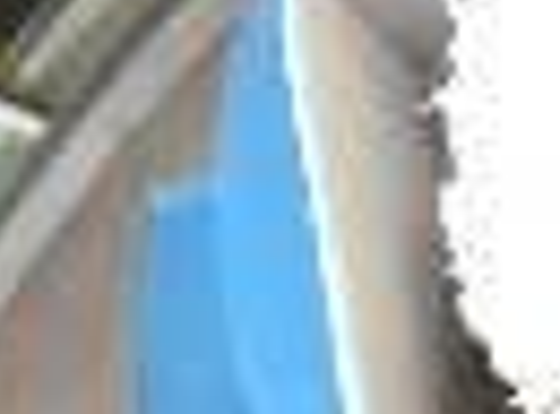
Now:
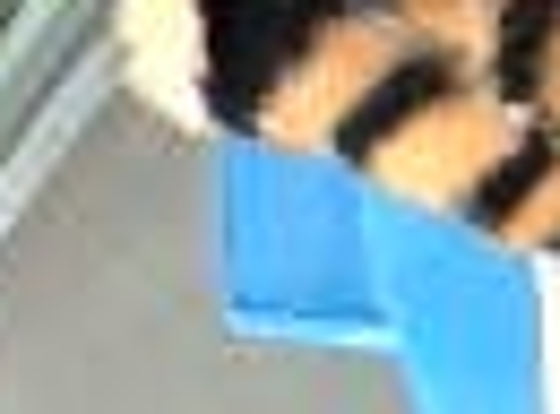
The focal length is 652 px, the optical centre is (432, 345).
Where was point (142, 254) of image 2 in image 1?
[75, 409]
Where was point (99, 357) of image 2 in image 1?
out of view
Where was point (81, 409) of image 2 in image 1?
out of view
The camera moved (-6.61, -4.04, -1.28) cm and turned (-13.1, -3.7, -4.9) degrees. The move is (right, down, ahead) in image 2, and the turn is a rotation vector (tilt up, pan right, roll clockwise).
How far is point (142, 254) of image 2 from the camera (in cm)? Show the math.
Match in image 1: (75, 409)
Lens distortion: too large to triangulate
Depth ~ 182.3 cm
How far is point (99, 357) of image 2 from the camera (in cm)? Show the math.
Match in image 1: out of view, so can't triangulate
Depth ~ 196.1 cm
